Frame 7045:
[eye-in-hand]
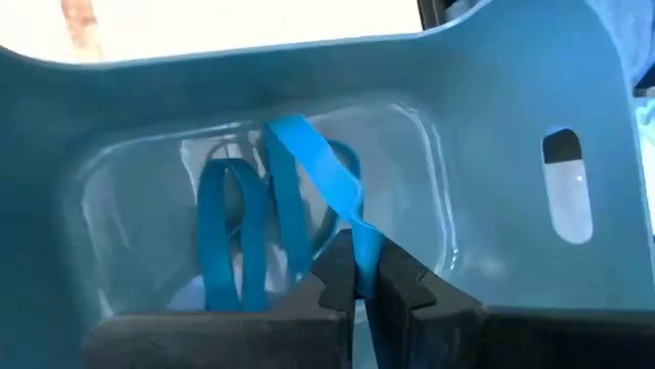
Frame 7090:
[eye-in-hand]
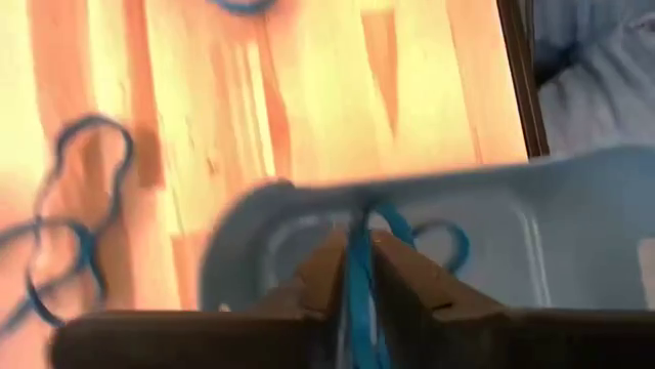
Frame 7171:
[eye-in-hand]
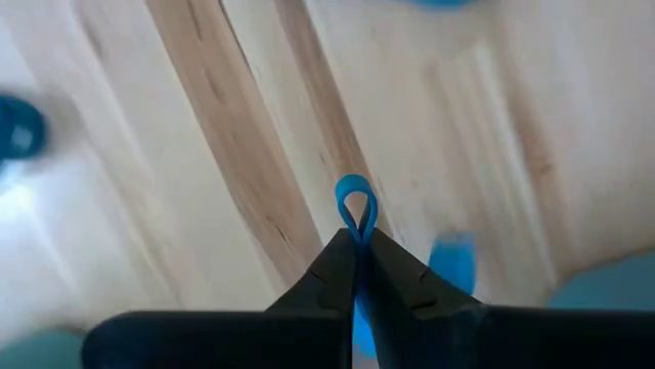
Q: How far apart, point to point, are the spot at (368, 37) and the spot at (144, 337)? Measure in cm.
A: About 18.9 cm
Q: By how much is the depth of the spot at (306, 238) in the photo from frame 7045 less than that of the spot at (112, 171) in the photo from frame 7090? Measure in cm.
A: 4.2 cm
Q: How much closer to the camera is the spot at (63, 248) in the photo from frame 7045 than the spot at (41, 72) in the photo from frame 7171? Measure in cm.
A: 3.3 cm
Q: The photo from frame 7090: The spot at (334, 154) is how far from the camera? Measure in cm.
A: About 28.0 cm
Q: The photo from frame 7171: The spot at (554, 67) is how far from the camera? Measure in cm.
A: About 18.5 cm
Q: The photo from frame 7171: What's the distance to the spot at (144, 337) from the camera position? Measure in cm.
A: About 3.5 cm
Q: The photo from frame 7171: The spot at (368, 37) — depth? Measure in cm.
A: About 18.9 cm
